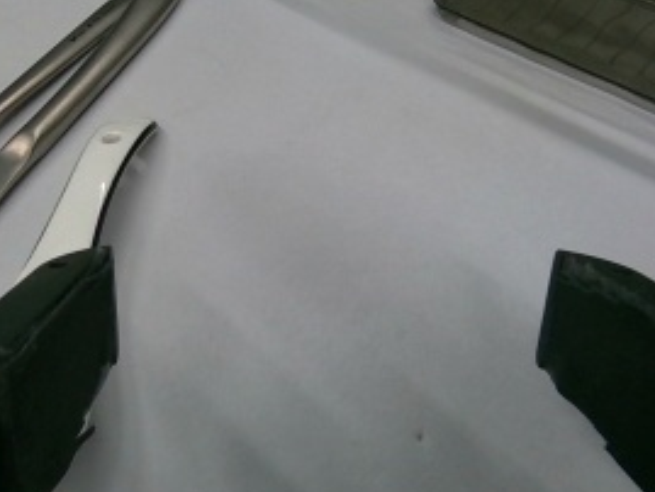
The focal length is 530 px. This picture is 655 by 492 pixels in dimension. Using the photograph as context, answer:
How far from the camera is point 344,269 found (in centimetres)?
14.5

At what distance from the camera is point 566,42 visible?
0.618ft

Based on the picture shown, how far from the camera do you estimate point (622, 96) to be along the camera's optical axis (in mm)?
189

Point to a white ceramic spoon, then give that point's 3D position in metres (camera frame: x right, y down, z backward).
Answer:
[84, 191], at (-0.068, -0.015, -0.142)

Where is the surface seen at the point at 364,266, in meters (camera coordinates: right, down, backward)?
(0.009, 0.006, -0.145)

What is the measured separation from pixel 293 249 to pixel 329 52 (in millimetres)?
90

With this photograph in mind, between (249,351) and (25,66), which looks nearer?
(249,351)

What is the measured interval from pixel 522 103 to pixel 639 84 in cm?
3.7

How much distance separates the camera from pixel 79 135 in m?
0.17

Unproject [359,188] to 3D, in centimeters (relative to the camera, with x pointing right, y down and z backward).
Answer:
(0.9, -1.7, -16.1)

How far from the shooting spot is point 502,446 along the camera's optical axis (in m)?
0.12

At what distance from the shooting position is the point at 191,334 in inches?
5.21

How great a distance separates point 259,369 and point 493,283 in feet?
0.21

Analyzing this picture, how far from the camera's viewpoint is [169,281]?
0.463 feet

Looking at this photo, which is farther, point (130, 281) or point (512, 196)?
point (512, 196)

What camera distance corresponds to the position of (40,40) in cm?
20.1

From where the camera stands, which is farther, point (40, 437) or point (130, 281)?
point (130, 281)

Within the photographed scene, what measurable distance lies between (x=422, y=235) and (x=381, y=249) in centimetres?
1.3
